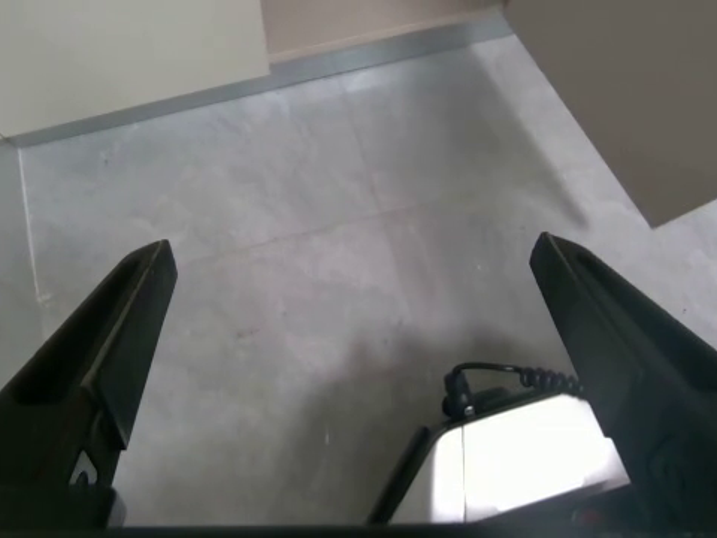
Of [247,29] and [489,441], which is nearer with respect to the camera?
[489,441]

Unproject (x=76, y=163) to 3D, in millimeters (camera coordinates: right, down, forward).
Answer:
(-442, -166, 726)

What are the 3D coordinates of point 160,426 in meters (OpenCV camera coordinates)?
(-0.280, 0.222, 0.660)

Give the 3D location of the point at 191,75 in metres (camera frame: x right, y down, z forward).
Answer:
(-0.228, -0.264, 0.646)

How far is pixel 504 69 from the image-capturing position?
867 millimetres

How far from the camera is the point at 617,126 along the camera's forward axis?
60.8 cm

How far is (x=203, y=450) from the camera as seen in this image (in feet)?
2.168

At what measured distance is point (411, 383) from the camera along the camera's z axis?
0.710m

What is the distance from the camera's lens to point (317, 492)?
663mm

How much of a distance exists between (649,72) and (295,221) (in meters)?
0.486

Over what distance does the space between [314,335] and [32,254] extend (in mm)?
436

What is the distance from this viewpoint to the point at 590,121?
0.638m

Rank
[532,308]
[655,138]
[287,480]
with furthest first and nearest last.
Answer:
[532,308], [287,480], [655,138]

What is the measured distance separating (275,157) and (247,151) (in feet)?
0.154

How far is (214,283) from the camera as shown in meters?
0.715

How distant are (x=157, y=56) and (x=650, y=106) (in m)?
0.586

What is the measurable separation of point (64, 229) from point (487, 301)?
647 millimetres

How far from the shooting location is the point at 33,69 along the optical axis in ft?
1.770

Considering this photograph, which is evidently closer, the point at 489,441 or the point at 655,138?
the point at 489,441

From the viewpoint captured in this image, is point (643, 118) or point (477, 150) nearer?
point (643, 118)

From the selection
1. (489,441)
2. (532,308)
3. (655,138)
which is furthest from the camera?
(532,308)

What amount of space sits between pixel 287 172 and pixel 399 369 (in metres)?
0.353

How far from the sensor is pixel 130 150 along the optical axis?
74.7 centimetres
